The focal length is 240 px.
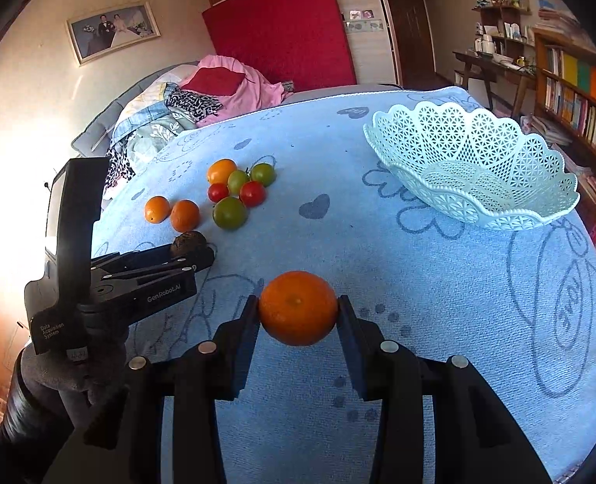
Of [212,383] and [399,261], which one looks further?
[399,261]

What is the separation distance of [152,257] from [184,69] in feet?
7.955

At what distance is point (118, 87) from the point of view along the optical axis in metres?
1.341

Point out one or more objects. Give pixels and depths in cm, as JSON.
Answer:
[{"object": "mandarin", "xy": [298, 307], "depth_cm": 10.5}, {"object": "pale blue plastic basket", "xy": [470, 162], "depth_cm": 21.7}]

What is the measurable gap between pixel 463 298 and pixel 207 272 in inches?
8.58

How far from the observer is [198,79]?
4.852 feet

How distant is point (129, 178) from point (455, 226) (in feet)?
4.291

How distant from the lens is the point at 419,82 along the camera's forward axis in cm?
300.5

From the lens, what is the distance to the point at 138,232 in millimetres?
300

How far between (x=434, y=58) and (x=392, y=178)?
5.609m

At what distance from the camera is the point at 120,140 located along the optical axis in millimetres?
972

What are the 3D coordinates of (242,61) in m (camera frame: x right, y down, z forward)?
(-0.745, -2.461, 2.530)

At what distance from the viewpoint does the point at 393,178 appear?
23.8cm

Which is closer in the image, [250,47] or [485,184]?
[485,184]

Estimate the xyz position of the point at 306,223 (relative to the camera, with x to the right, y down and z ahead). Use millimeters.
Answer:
(8, -18, 228)

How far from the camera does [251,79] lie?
5.572ft

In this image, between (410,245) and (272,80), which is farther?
(272,80)

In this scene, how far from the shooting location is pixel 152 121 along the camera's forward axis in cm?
96.2
